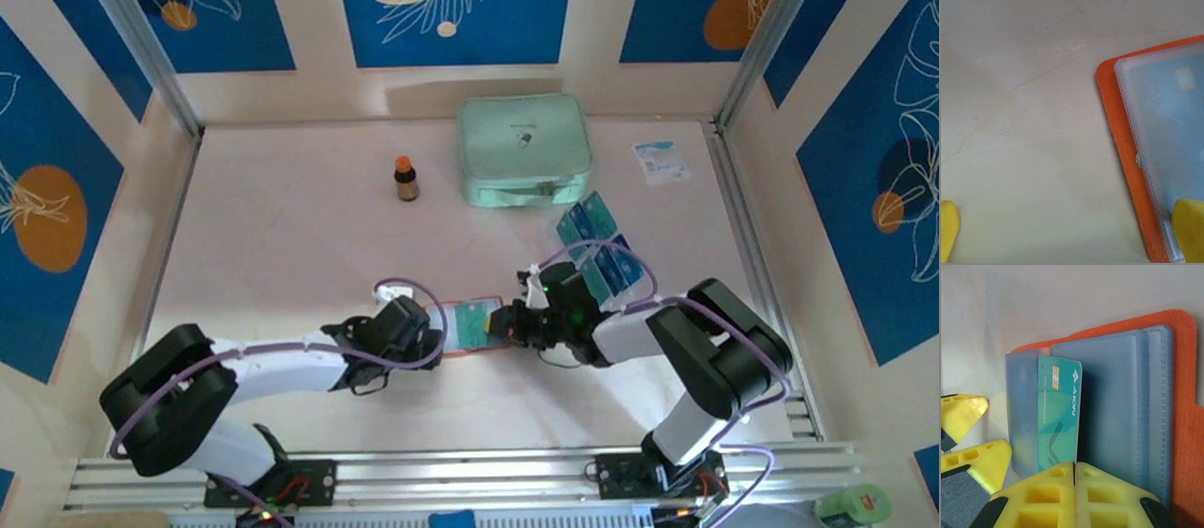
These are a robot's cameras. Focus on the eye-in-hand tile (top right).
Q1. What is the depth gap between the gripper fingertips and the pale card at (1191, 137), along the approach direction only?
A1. I'd say 2.1 centimetres.

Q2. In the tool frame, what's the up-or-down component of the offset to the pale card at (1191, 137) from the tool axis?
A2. 2.6 centimetres up in the tool frame.

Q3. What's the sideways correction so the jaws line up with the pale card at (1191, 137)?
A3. Close to 6.0 centimetres right.

